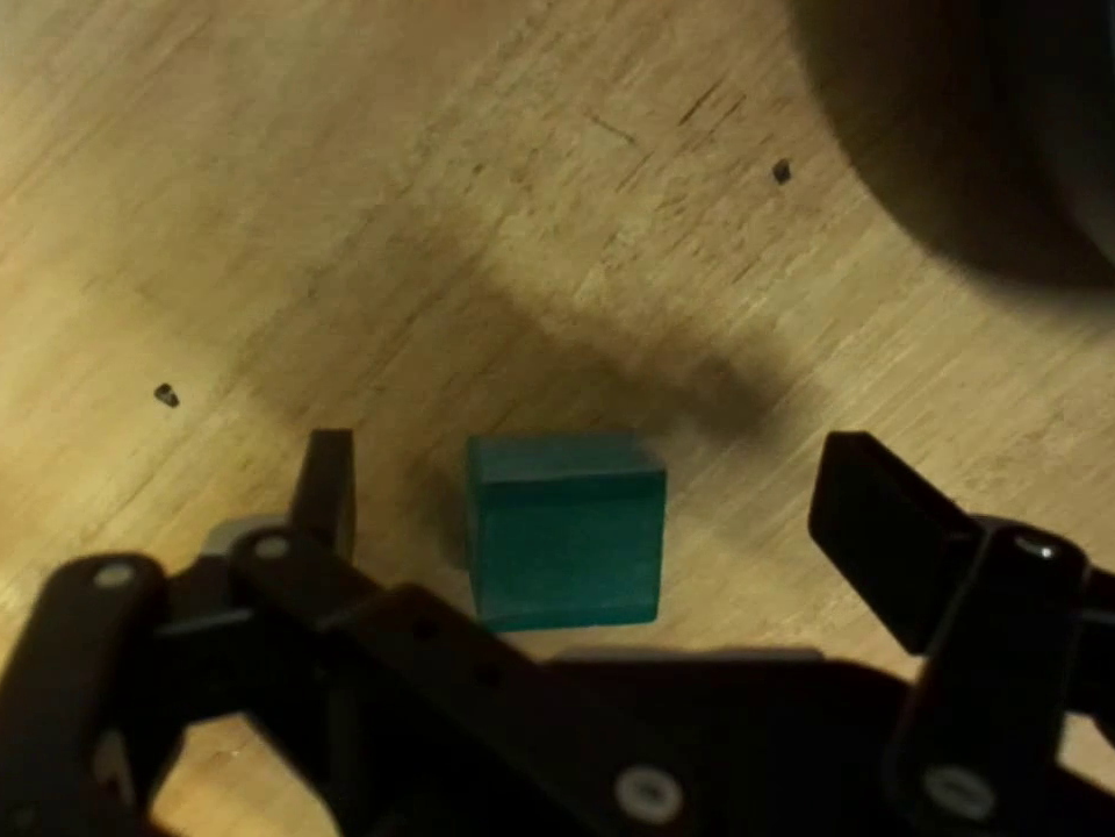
> will need to grip the cube at (569, 546), how wide is it
40 millimetres
> How long would a straight line from the cube at (569, 546) to the bowl at (1087, 164) be?
113 millimetres
